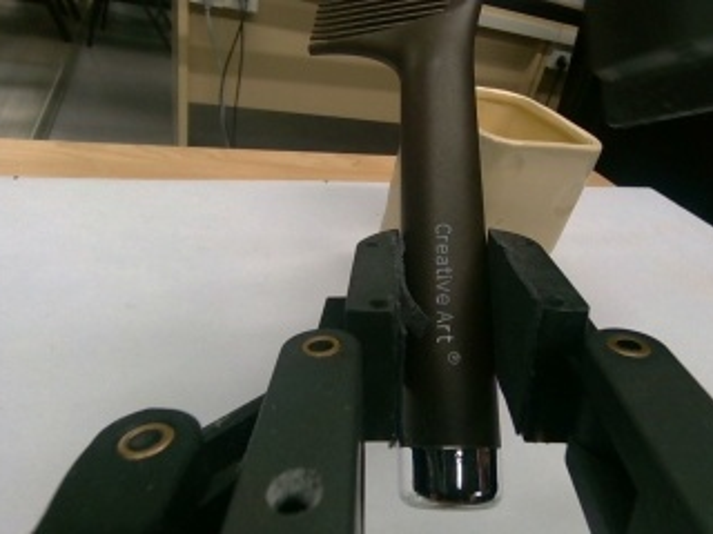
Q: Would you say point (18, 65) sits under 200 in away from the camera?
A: Yes.
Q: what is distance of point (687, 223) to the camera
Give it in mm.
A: That's 480 mm.
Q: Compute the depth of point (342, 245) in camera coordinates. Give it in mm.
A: Somewhere near 313 mm.
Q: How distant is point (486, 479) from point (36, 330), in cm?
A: It comes to 20.7 cm.
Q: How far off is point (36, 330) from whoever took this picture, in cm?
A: Point (36, 330) sits about 21.4 cm away.
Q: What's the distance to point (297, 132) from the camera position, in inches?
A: 84.0 in.
